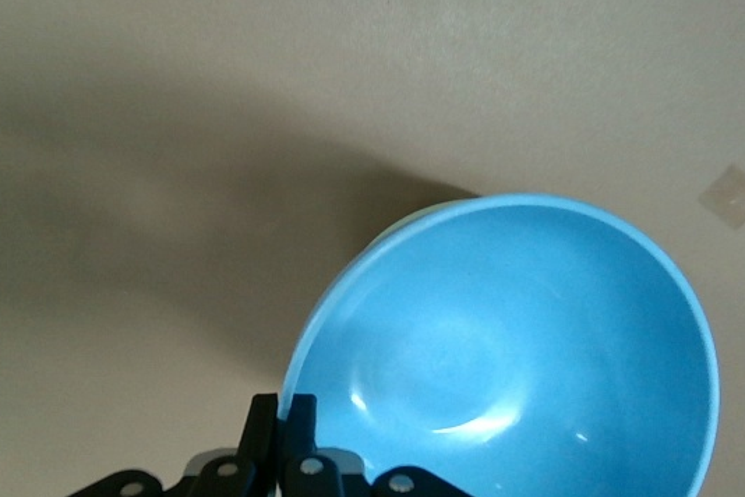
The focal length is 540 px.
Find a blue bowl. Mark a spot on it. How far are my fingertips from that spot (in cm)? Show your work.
Where the fingertips would meet: pixel (284, 425), depth ≈ 16.4 cm
Blue bowl: pixel (514, 346), depth ≈ 18.1 cm
Ahead = object depth − fingertip depth = 18.1 − 16.4 = 1.7 cm
Right of the fingertips ≈ 7.6 cm
Down from the fingertips ≈ -2.0 cm
Total distance = √(ahead² + right² + down²) = √(1.7² + 7.6² + (-2.0)²) = 8.0 cm
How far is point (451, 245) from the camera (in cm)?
17.3
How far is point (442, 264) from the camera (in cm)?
17.6
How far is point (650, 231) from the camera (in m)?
0.284
